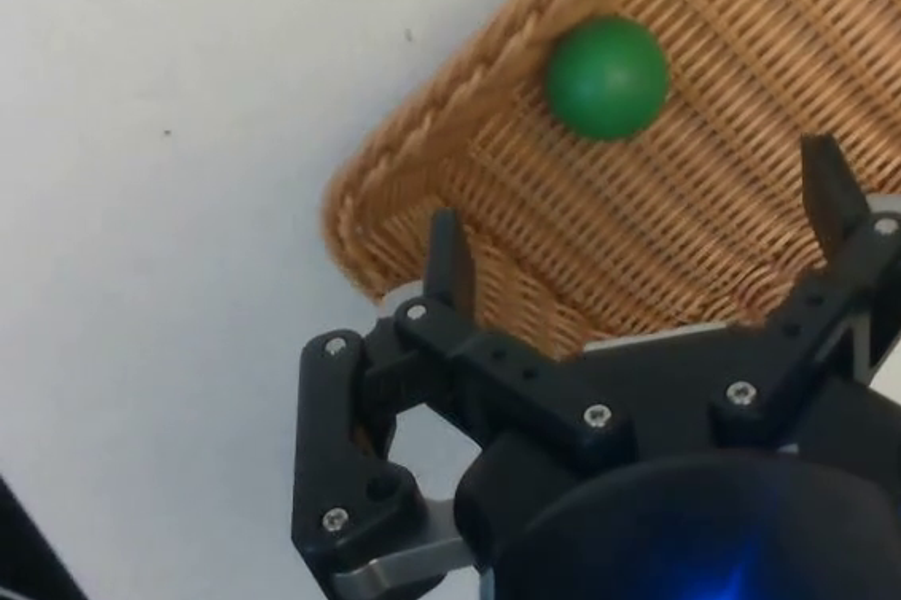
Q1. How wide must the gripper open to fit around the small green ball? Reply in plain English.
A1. Looks like 0.044 metres.

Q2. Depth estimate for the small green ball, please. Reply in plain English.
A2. Its depth is about 0.330 metres.

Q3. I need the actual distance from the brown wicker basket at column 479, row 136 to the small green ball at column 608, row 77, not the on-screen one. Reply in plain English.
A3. Estimated: 0.076 metres.

